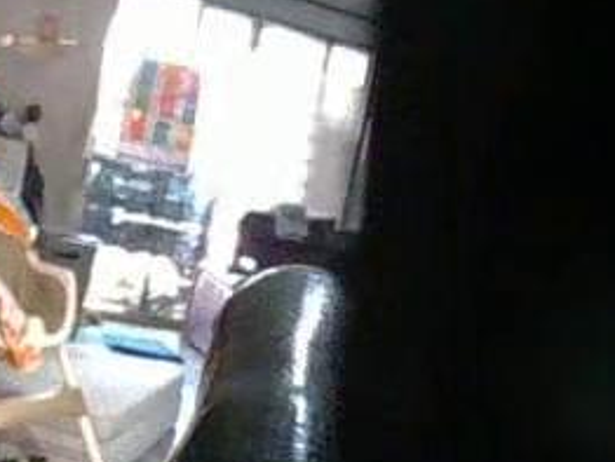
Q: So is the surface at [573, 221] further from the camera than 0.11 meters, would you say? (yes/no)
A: no
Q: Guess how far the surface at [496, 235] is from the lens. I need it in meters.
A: It's roughly 0.056 meters from the lens.
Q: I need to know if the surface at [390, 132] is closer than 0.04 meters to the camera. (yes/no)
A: no
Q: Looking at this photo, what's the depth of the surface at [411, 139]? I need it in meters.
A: It's roughly 0.057 meters from the lens.
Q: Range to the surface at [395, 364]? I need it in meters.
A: It's 0.060 meters away.
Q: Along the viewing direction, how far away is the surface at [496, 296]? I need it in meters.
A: About 0.056 meters.
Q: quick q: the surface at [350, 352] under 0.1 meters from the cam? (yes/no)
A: yes
